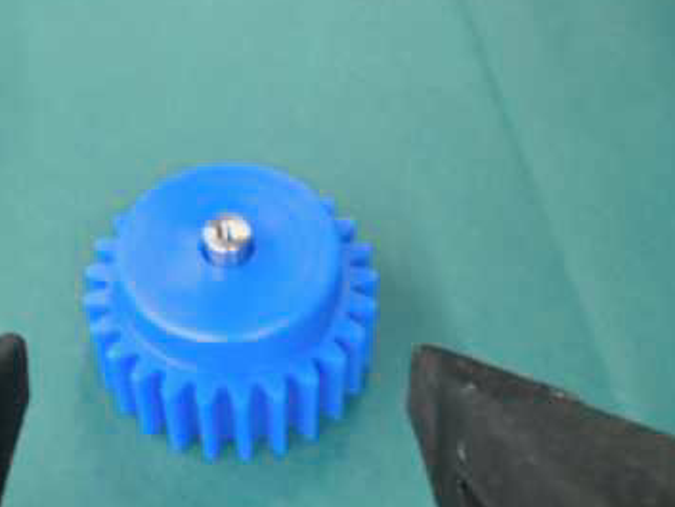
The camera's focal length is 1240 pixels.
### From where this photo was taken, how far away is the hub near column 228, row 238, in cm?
31.6 centimeters

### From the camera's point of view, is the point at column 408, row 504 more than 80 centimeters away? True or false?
False

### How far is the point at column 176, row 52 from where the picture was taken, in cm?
42.7 centimeters

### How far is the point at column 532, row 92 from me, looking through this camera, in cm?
41.9 centimeters

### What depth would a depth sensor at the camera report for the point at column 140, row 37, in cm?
43.2 centimeters

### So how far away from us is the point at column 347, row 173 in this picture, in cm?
39.6 centimeters

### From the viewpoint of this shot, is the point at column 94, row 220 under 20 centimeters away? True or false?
False

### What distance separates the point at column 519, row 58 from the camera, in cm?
42.8 centimeters

